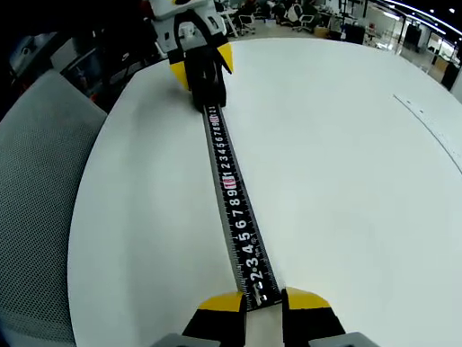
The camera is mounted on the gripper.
From this vantage point, how far off is the black numbered blade? -> about 128 mm
How wide does the hand have to open to take the black numbered blade? -> about 25 mm
